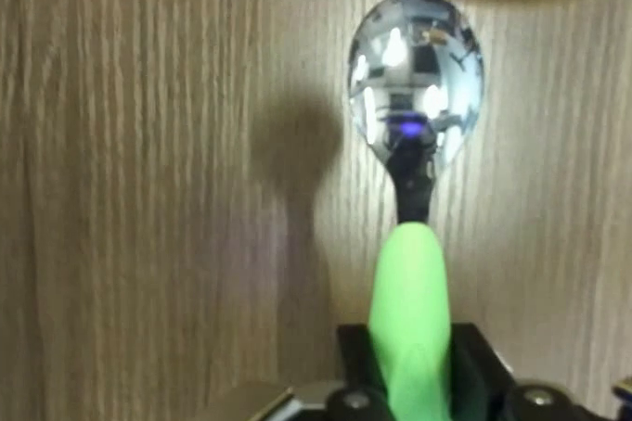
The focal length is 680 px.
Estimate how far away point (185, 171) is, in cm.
21.9
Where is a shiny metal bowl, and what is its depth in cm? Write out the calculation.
Pixel: (417, 77)
Opposite edges: (350, 107), (480, 107)
Size in pixels = 480 − 350 = 130 px
Physical size ≈ 3.0 cm
Depth = focal length × physical size ÷ size in pixels = 680 × 3.0 ÷ 130 = 15.7 cm
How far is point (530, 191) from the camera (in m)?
0.234
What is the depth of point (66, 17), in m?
0.210
